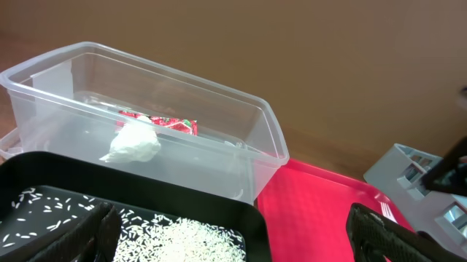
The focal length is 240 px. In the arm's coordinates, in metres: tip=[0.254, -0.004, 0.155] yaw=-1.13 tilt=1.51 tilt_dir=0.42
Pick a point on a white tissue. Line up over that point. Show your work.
White tissue: at (135, 145)
Going straight down, the gripper lands: below the image
Error right in the image ≈ -0.077 m
Error up in the image ≈ 0.148 m
Image right, in the arm's axes = (cos(yaw), sin(yaw)) = (cos(-1.13), sin(-1.13)) = (0.427, -0.904)
Image up, in the arm's axes = (-sin(yaw), cos(yaw)) = (0.904, 0.427)
Move = error right · image right + error up · image up = -0.077 · (0.427, -0.904) + 0.148 · (0.904, 0.427) = (0.101, 0.133) m
New position = tip + move = (0.254, -0.004) + (0.101, 0.133) = (0.355, 0.129) m
Length of the move = √(0.101² + 0.133²) = 0.167 m
Lined up already (within 0.02 m)? 0.167 ≥ 0.02, so no
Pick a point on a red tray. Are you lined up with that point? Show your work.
Red tray: at (309, 195)
Going straight down, the gripper lands: below the image
Error right in the image ≈ 0.201 m
Error up in the image ≈ 0.236 m
Image right, in the arm's axes = (cos(yaw), sin(yaw)) = (cos(-1.13), sin(-1.13)) = (0.427, -0.904)
Image up, in the arm's axes = (-sin(yaw), cos(yaw)) = (0.904, 0.427)
Move = error right · image right + error up · image up = 0.201 · (0.427, -0.904) + 0.236 · (0.904, 0.427) = (0.299, -0.081) m
New position = tip + move = (0.254, -0.004) + (0.299, -0.081) = (0.553, -0.085) m
Length of the move = √(0.299² + (-0.081)²) = 0.310 m
Lined up (within 0.02 m)? 0.310 ≥ 0.02, so no
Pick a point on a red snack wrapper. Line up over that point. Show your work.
Red snack wrapper: at (185, 126)
Going straight down, the gripper lands: below the image
Error right in the image ≈ -0.037 m
Error up in the image ≈ 0.303 m
Image right, in the arm's axes = (cos(yaw), sin(yaw)) = (cos(-1.13), sin(-1.13)) = (0.427, -0.904)
Image up, in the arm's axes = (-sin(yaw), cos(yaw)) = (0.904, 0.427)
Move = error right · image right + error up · image up = -0.037 · (0.427, -0.904) + 0.303 · (0.904, 0.427) = (0.258, 0.163) m
New position = tip + move = (0.254, -0.004) + (0.258, 0.163) = (0.512, 0.159) m
Length of the move = √(0.258² + 0.163²) = 0.305 m
Lined up already (within 0.02 m)? 0.305 ≥ 0.02, so no
